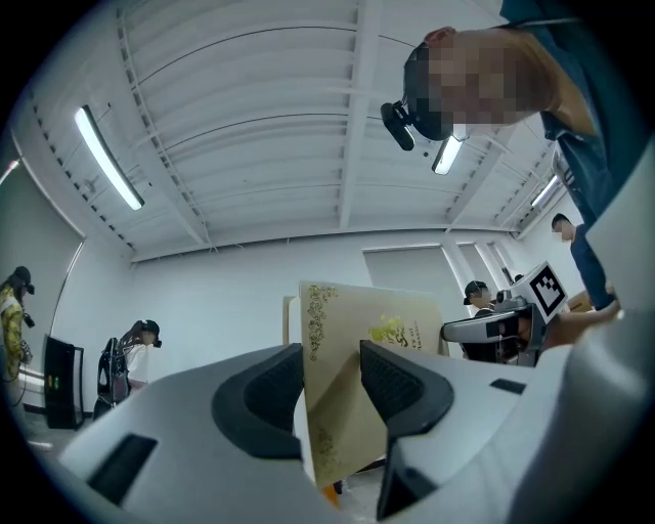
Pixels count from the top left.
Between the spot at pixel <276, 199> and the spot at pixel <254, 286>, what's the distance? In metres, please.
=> Approximately 1.00 meters.
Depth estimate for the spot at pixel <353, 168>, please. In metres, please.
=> Approximately 1.23 meters.
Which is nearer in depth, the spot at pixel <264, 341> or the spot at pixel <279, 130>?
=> The spot at pixel <279, 130>.
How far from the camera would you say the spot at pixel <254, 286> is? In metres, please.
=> Approximately 1.63 meters.
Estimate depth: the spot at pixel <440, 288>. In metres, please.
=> Approximately 1.85 meters.
